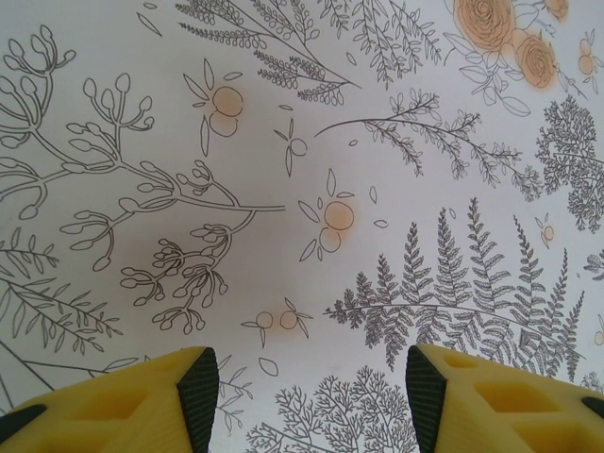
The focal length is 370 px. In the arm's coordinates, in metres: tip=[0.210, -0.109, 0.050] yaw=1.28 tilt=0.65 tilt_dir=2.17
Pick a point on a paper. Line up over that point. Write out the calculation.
Paper: pixel (307, 189)
Where the gripper would land: (263, 329)
Offset right in the picture ~ 0.017 m
Offset up in the picture ~ 0.050 m
Picture right, in the arm's axes = (cos(yaw), sin(yaw)) = (cos(1.28), sin(1.28)) = (0.287, 0.958)
Picture up, in the arm's axes = (-sin(yaw), cos(yaw)) = (-0.958, 0.287)
Move = offset right * picture right + offset up * picture up = 0.017 * (0.287, 0.958) + 0.050 * (-0.958, 0.287) = (-0.043, 0.031) m
Target = tip + move = (0.210, -0.109) + (-0.043, 0.031) = (0.167, -0.078) m
Length of the move = sqrt((-0.043)**2 + 0.031**2) = 0.053 m
Lined up to begin with (within 0.02 m)? 0.053 >= 0.02, so no
